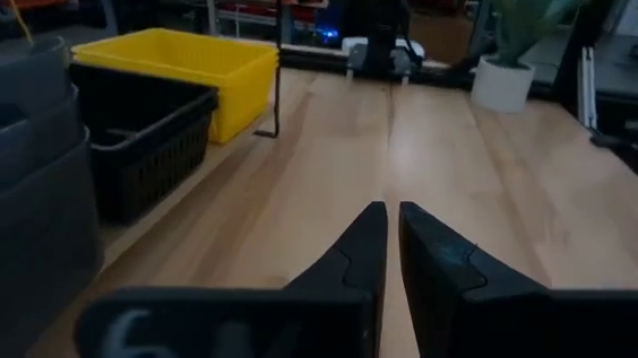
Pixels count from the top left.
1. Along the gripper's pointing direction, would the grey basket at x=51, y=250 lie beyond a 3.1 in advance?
no
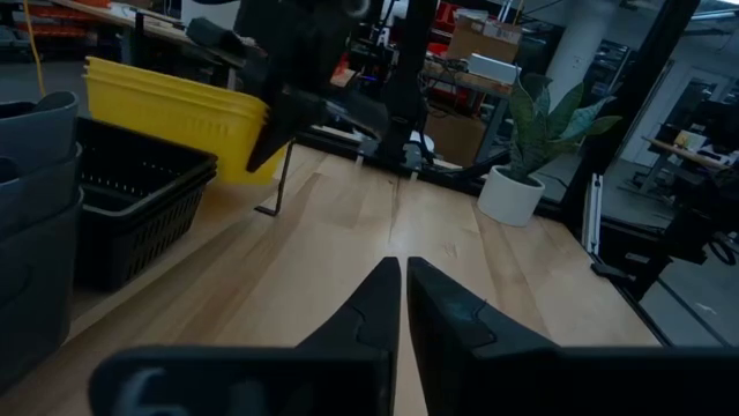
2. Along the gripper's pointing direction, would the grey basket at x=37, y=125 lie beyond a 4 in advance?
no
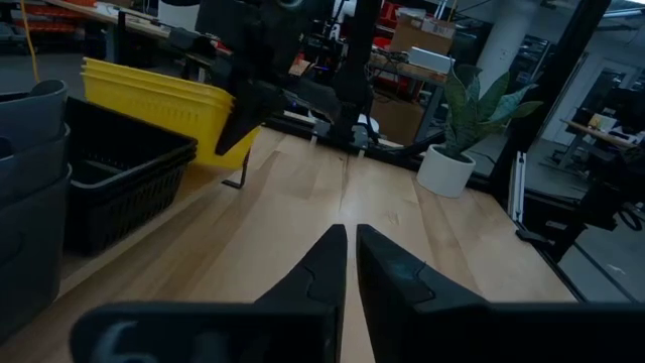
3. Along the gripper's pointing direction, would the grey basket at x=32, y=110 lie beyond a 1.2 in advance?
yes
